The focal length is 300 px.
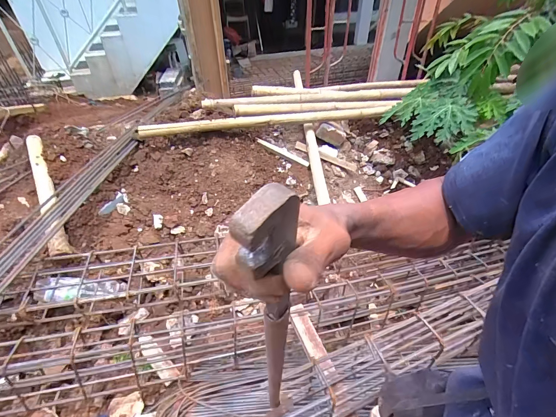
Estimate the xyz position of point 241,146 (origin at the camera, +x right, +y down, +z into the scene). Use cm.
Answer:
(-19.8, -33.7, 165.2)

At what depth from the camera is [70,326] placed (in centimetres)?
114.7

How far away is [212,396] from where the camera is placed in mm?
1089

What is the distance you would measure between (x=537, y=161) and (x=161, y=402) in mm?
1280

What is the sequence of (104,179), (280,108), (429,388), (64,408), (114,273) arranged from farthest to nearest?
1. (280,108)
2. (104,179)
3. (114,273)
4. (64,408)
5. (429,388)

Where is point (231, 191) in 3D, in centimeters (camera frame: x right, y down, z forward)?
(-23.6, -8.7, 155.9)

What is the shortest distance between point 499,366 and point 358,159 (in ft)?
5.233

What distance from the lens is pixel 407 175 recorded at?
1817 mm

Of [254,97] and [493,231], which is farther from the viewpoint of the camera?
[254,97]

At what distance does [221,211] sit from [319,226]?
52.02 inches

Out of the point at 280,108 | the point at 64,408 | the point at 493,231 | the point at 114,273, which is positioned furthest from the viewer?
the point at 280,108

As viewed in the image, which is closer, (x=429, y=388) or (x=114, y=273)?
(x=429, y=388)

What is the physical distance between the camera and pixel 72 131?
5.053 ft

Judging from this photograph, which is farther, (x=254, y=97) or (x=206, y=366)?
(x=254, y=97)

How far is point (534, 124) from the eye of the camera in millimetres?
240

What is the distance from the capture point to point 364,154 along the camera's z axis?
1843mm

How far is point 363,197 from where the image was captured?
5.558ft

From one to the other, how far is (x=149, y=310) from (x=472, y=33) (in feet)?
6.267

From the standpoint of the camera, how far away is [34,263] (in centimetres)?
114.3

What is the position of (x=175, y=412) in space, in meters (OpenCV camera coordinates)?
(-0.350, 0.699, 1.044)

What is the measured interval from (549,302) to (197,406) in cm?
116.3

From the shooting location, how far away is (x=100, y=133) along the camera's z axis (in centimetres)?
171.5

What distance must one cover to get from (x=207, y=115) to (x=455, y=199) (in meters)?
1.460
